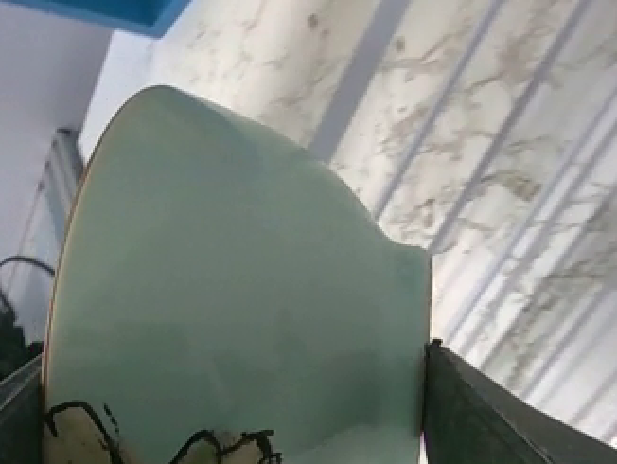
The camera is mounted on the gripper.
[request] Work out how far point (150, 93) is from the camera's viewpoint.
[reply] 15.0 centimeters.
[request] Let me know the depth of point (570, 239).
[reply] 28.2 centimeters.
[request] So which is further, point (502, 349) or point (301, 447)?
[reply] Point (502, 349).
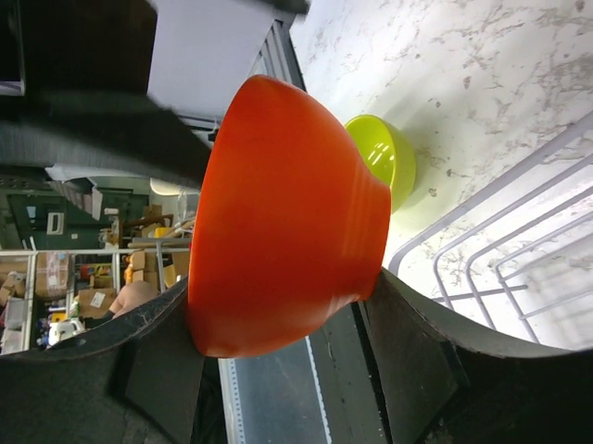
[request] Work out how far point (171, 405) is from the camera's viewpoint.
[reply] 9.6 centimeters.
[request] Let me know the depth of point (258, 257).
[reply] 10.2 centimeters.
[request] So which is further, point (116, 378) or point (341, 227)?
[reply] Point (341, 227).
